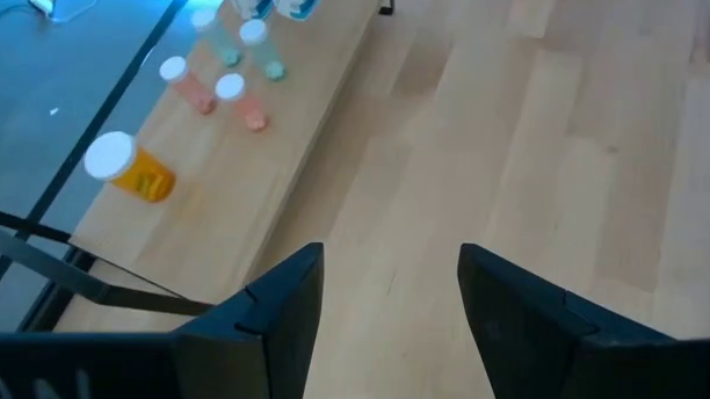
Checking point x=115, y=220 against point x=158, y=49, the one with less depth is point x=115, y=220.
From the look of it, point x=624, y=236 is 0.326 m from the camera.
From point x=426, y=121 to point x=565, y=53 it is 0.171 m.
Point x=426, y=121 lies at roughly 0.405 m from the camera.
Measured in 3D, the distance from point x=211, y=164 to point x=624, y=236 is 0.392 m.
